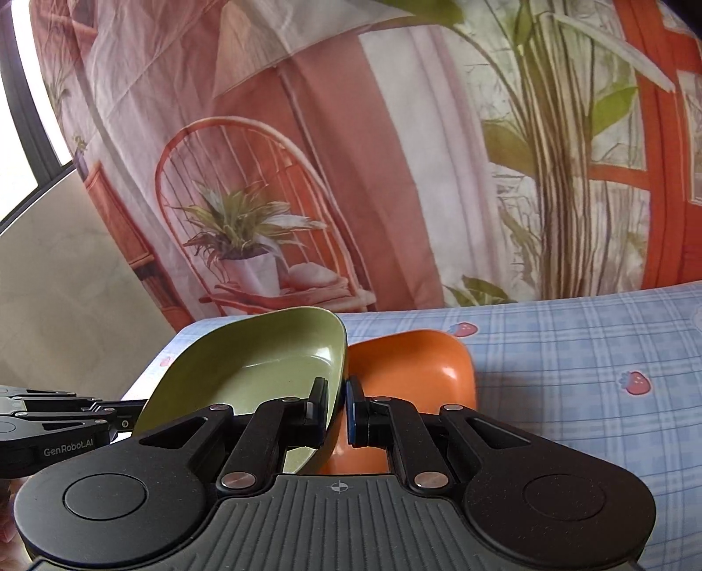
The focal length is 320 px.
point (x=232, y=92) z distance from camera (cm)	35.9
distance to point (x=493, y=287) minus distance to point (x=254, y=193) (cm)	-6.2
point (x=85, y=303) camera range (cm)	87.7
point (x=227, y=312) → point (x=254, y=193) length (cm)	37.4
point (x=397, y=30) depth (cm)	24.2
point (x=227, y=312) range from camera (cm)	76.0
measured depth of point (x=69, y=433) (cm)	11.1
